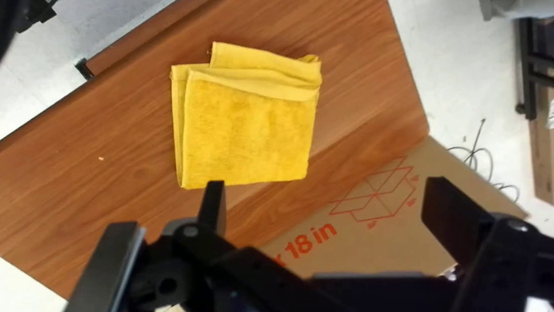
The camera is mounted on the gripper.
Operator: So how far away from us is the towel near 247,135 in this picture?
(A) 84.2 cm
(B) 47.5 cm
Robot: B
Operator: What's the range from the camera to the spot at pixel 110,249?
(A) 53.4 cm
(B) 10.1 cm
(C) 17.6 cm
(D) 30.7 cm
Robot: B
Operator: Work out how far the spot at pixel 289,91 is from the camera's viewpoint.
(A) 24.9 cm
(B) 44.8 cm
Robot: B
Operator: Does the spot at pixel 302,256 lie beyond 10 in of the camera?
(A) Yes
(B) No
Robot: A
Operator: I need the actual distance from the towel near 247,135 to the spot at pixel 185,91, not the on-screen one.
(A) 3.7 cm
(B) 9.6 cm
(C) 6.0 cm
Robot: B
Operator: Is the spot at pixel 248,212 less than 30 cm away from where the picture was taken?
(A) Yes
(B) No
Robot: B
